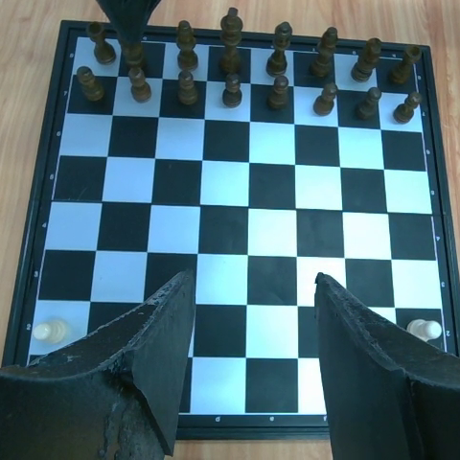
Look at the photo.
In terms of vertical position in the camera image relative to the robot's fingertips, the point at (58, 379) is further down.
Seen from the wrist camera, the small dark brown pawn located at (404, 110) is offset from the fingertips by 12 centimeters right.
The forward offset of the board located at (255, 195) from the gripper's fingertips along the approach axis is 14 centimeters.
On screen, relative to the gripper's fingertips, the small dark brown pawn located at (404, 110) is higher.
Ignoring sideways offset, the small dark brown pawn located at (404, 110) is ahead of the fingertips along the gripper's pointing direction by 21 centimeters.
